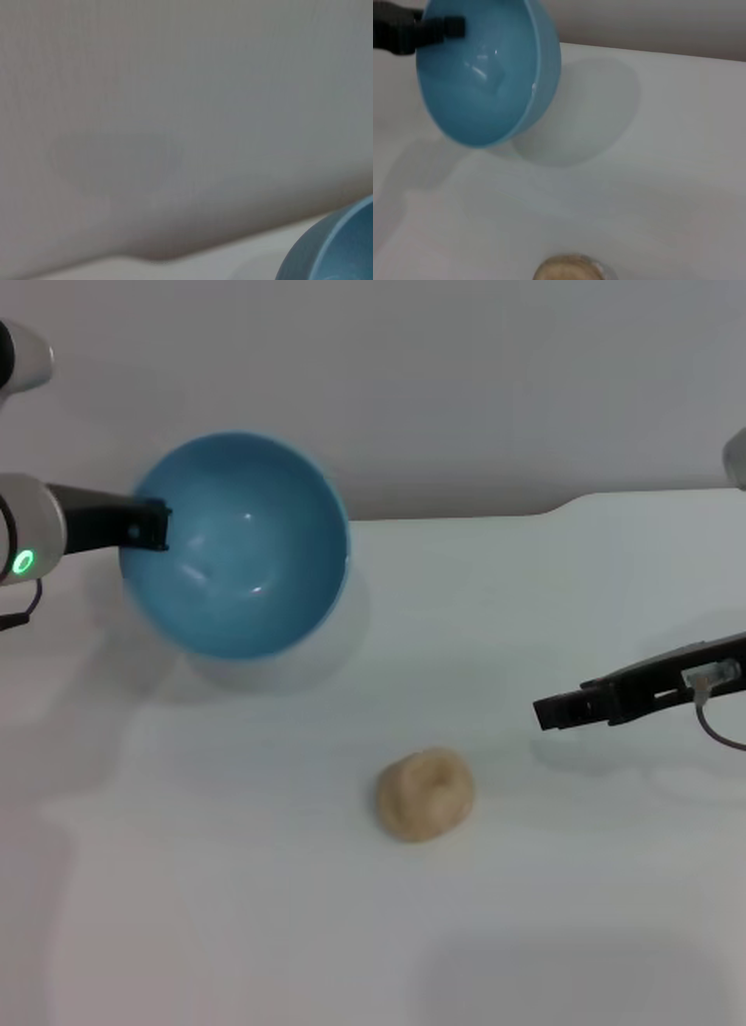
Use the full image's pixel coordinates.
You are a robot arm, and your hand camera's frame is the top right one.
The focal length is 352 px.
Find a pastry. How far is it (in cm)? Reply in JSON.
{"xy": [569, 268], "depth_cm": 28.7}
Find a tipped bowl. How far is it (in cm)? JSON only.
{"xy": [489, 76], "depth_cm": 33.0}
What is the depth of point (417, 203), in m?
0.424
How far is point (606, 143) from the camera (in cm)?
37.2
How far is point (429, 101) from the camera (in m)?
0.315
